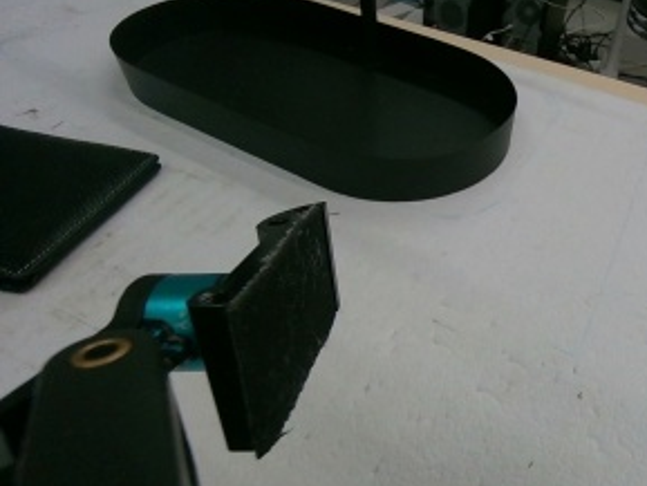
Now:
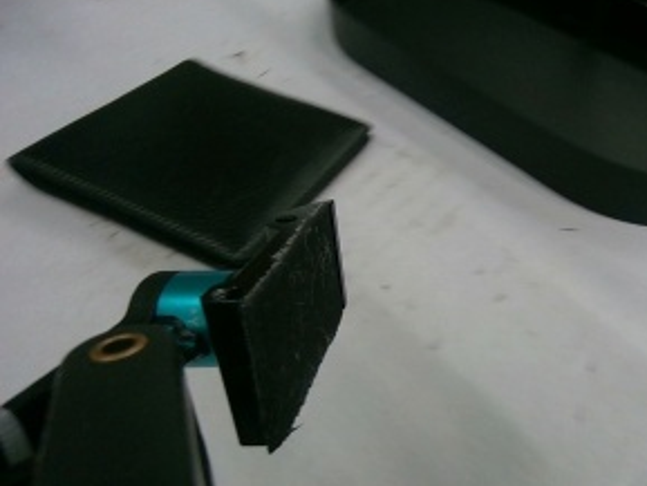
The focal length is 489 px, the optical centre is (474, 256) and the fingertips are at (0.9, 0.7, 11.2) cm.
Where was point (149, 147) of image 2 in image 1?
out of view
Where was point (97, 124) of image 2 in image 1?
out of view
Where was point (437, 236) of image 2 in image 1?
[219, 235]
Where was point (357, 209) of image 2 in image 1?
[145, 224]
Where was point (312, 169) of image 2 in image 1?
[99, 197]
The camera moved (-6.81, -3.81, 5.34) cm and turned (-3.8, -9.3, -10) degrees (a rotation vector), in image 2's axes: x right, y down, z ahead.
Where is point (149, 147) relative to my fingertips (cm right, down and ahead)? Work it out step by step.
Match in image 1: out of view, so can't triangulate
Depth ≈ 21.1 cm
Right of the camera ≈ -14.2 cm
Down from the camera ≈ -4.8 cm
From the fingertips = (right, down, depth) − fingertips = (-14.2, -4.8, 21.1) − (0.9, 0.7, 11.2) = (-15.1, -5.5, 9.9) cm
Between the fingers? no
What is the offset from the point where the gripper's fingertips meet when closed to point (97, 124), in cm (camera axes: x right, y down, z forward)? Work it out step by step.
Match in image 1: out of view, so can't triangulate
Depth ≈ 21.6 cm
Right of the camera ≈ -16.9 cm
Down from the camera ≈ -5.9 cm
From the fingertips = (right, down, depth) − fingertips = (-16.9, -5.9, 21.6) − (0.9, 0.7, 11.2) = (-17.8, -6.6, 10.4) cm
Between the fingers? no
